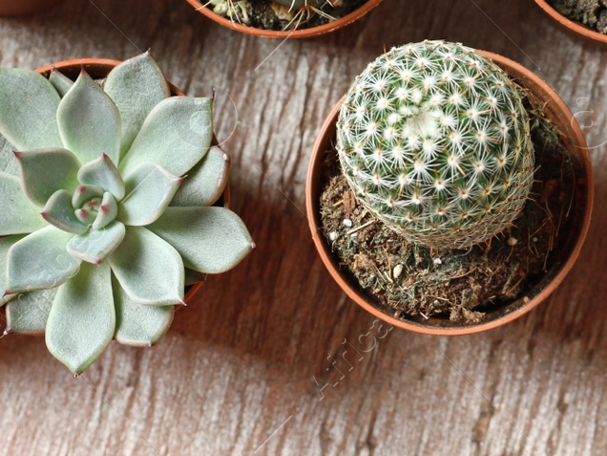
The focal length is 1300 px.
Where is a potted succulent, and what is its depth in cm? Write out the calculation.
Location: (87, 206)
Edges: (10, 331), (166, 80)
Size in the image = √((166 − 10)² + (331 − 80)²) = 296 px
True size ≈ 5.9 cm
Distance from the camera = focal length × true size ÷ size in the image = 1300 × 5.9 ÷ 296 = 25.9 cm
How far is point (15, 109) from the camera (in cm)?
25.9
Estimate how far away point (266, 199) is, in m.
0.303
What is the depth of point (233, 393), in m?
0.303
